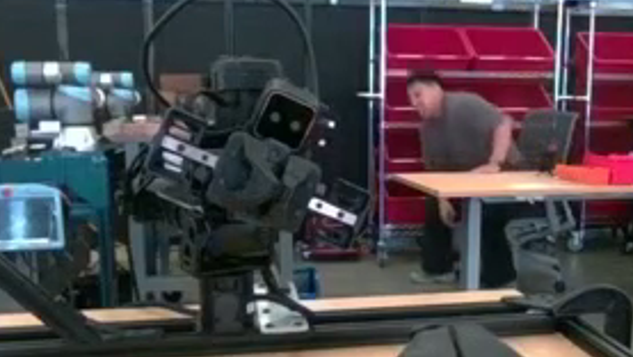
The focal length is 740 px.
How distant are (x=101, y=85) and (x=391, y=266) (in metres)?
1.894

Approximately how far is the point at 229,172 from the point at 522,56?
401.8 centimetres

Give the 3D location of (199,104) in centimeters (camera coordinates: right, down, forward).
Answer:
(-10.2, -6.5, 67.8)

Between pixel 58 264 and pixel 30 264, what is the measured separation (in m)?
0.110

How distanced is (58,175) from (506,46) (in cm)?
277.3

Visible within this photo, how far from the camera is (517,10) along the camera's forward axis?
14.762 ft

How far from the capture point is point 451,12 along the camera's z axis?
4.553 m

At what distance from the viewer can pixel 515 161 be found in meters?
3.715

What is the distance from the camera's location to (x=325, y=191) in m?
0.654

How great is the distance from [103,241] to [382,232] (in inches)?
68.04

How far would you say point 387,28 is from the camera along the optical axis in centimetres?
428.9

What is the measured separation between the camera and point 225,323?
0.752 metres

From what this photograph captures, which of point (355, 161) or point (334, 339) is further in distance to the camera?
point (355, 161)

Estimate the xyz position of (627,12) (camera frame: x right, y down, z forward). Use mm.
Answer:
(1954, -1038, 4573)

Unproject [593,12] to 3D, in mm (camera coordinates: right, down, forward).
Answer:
(1682, -1003, 4439)

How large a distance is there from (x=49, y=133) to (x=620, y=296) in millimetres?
2252

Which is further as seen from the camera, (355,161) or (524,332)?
(355,161)

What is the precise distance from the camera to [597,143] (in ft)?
14.437

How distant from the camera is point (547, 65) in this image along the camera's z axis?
434.9 centimetres

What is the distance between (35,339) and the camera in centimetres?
74.5
